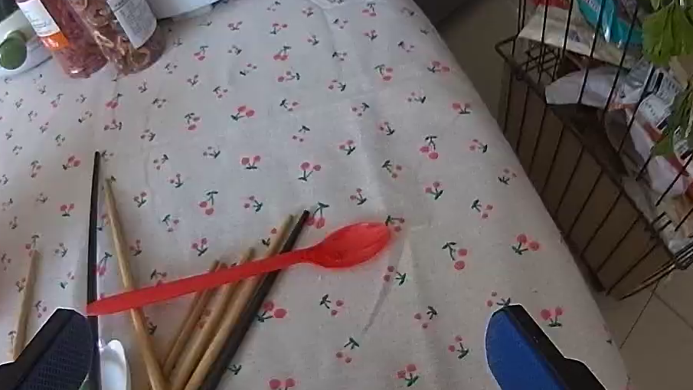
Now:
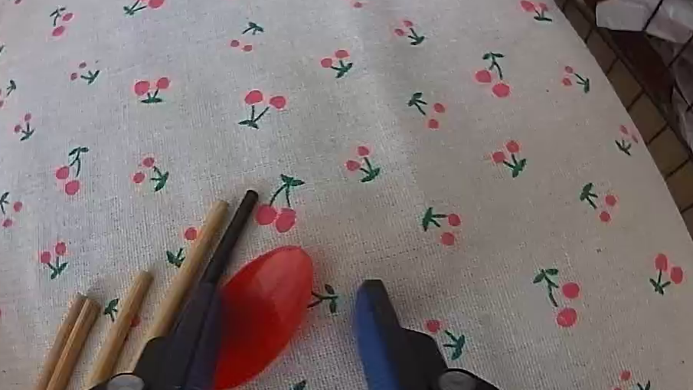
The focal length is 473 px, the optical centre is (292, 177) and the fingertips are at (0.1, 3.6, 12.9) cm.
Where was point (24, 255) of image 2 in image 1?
[182, 245]
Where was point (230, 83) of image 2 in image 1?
[292, 158]
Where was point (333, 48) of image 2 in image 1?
[346, 139]
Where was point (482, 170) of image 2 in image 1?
[419, 197]
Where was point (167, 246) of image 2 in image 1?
[262, 237]
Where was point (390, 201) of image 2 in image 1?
[371, 213]
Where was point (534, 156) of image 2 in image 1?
[447, 188]
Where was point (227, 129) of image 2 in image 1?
[292, 182]
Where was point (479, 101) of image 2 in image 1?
[421, 162]
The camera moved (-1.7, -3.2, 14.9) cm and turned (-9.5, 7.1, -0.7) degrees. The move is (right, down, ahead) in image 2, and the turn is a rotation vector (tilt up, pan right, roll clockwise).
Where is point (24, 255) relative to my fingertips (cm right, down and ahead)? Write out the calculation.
Match in image 1: (182, 245)
Lens distortion: too large to triangulate
Depth ~ 14.1 cm
Right of the camera ~ -9.1 cm
Down from the camera ~ 2.7 cm
Offset = (right, down, depth) - fingertips = (-9.1, 2.7, 14.1) - (0.1, 3.6, 12.9) = (-9.2, -0.9, 1.2) cm
Would closing now pinch that exact spot? no
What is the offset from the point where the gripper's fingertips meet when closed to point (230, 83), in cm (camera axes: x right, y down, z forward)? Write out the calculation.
Match in image 1: (292, 158)
Lens distortion: small
With the camera's turn undone = (292, 158) rotated by (9.5, -7.1, 0.7) degrees = (233, 77)
Parallax in y = 77 - 83 = -6 px, too small to triangulate
Depth ~ 16.0 cm
Right of the camera = (x - centre x) * depth / focal length = (230 - 292) * 16.0 / 473 = -2.1 cm
Down from the camera = (y - centre y) * depth / focal length = (83 - 177) * 16.0 / 473 = -3.2 cm
Offset = (right, down, depth) - fingertips = (-2.1, -3.2, 16.0) - (0.1, 3.6, 12.9) = (-2.2, -6.8, 3.1) cm
Would closing now pinch that exact spot? no
